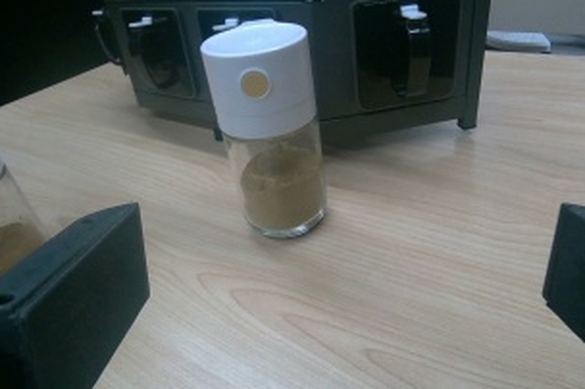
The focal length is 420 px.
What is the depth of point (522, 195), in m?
0.30
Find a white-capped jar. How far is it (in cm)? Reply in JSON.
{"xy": [258, 54], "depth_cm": 21.3}
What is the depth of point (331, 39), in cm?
30.9
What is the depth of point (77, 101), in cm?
61.4
